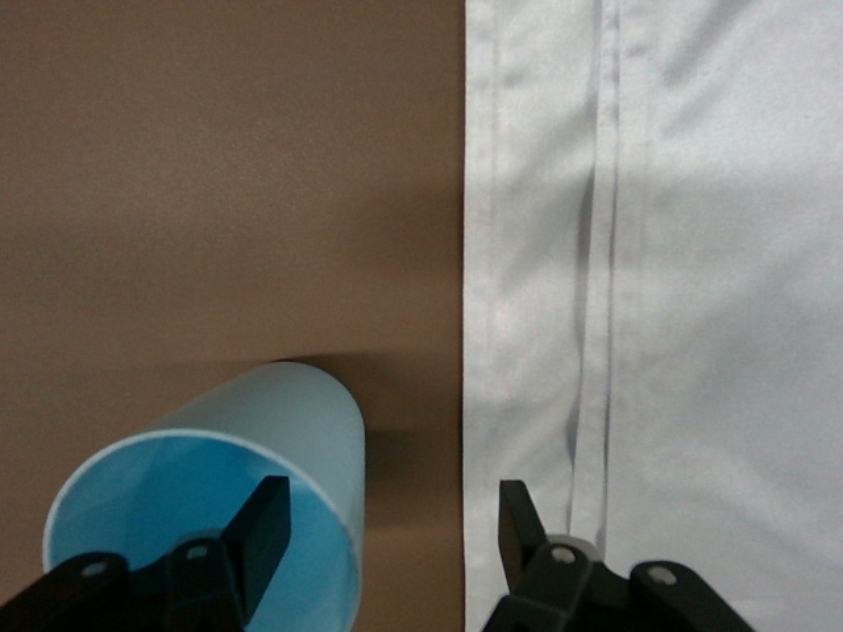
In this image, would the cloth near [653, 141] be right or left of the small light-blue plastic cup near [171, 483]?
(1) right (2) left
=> 1
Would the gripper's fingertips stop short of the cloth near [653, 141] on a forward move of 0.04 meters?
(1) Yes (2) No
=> 2
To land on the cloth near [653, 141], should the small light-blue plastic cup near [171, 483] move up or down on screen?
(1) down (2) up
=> 2
